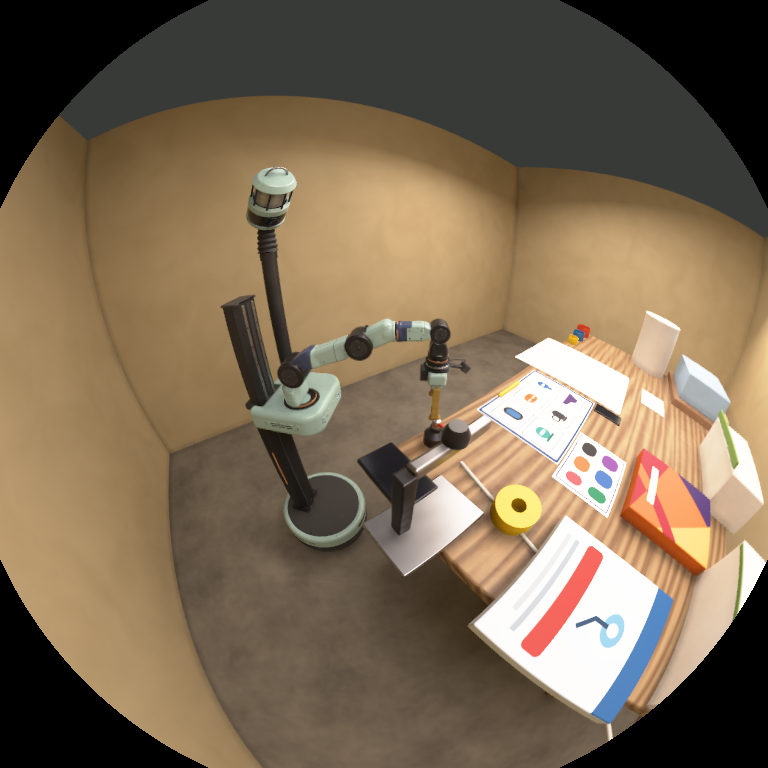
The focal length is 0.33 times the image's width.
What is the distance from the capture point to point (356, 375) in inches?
95.19

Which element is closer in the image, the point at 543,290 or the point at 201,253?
the point at 201,253

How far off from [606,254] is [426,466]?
3.391 m

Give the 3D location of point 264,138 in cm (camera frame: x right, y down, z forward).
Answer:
(-79.1, -162.5, 98.2)

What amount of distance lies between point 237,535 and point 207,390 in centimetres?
108.2

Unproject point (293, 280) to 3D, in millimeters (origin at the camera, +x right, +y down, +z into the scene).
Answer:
(-656, -750, 1660)

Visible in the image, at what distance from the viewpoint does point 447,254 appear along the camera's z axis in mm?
2361

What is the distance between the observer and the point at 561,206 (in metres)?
2.090

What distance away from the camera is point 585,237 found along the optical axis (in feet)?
6.671

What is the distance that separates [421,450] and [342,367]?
1.636m

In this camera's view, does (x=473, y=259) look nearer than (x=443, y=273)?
No

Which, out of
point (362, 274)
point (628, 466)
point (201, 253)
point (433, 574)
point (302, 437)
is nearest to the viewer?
point (628, 466)

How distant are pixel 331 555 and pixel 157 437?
5.405 ft

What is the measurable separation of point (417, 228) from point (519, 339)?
7.460 feet

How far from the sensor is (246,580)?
90.1cm

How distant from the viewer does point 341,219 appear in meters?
1.622

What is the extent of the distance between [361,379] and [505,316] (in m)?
2.557

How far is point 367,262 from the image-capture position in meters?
1.929

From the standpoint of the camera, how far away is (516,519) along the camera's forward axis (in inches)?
19.28

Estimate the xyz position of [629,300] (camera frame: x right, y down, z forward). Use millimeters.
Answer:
(2864, -974, 1862)

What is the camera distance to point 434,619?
78.9 cm

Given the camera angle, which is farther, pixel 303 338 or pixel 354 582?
pixel 303 338

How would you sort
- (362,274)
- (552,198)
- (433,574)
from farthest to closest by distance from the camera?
1. (552,198)
2. (362,274)
3. (433,574)
